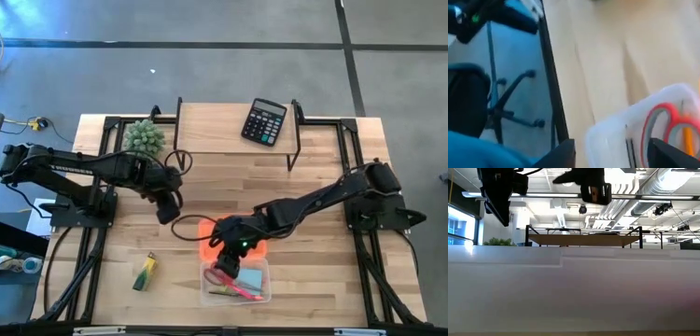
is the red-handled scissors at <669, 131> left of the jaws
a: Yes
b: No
b
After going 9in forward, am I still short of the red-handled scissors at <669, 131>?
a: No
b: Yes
a
